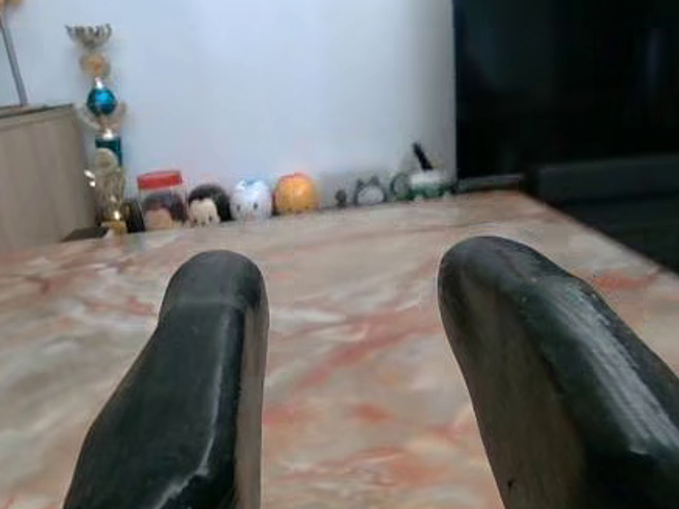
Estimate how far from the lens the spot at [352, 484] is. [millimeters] 294
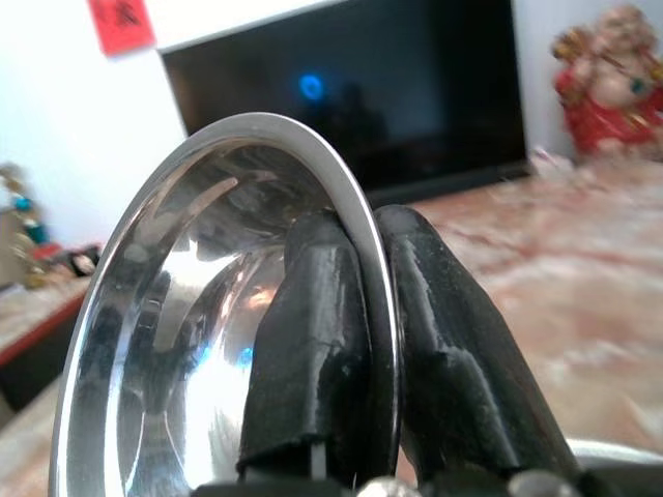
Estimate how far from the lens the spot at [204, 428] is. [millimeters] 153
